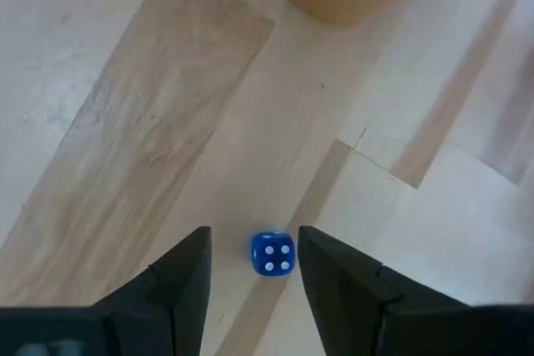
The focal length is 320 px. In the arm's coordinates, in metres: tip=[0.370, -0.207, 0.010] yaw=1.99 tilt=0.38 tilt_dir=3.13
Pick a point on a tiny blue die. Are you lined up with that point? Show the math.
Tiny blue die: at (272, 254)
Spot straight below the gripper: (248, 229)
Error right in the image ≈ 0.007 m
Error up in the image ≈ -0.009 m
Image right, in the arm's axes = (cos(yaw), sin(yaw)) = (cos(1.99), sin(1.99)) = (-0.407, 0.913)
Image up, in the arm's axes = (-sin(yaw), cos(yaw)) = (-0.913, -0.407)
Move = error right * image right + error up * image up = 0.007 * (-0.407, 0.913) + (-0.009) * (-0.913, -0.407) = (0.005, 0.010) m
Target = tip + move = (0.370, -0.207) + (0.005, 0.010) = (0.375, -0.197) m
Distance to move = sqrt(0.005^2 + 0.010^2) = 0.011 m
Lined up (within 0.02 m)? 0.011 < 0.02, so yes
